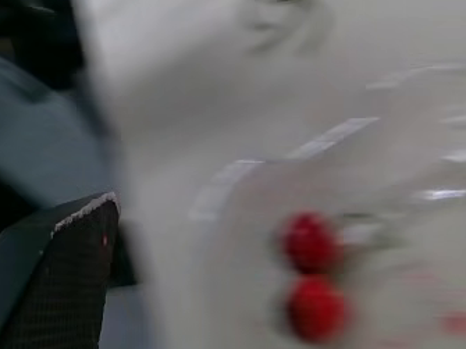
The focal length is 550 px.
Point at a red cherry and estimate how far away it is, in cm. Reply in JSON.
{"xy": [317, 307], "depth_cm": 26.8}
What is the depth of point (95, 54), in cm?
45.6
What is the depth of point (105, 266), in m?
0.090
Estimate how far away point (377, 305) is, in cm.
26.6
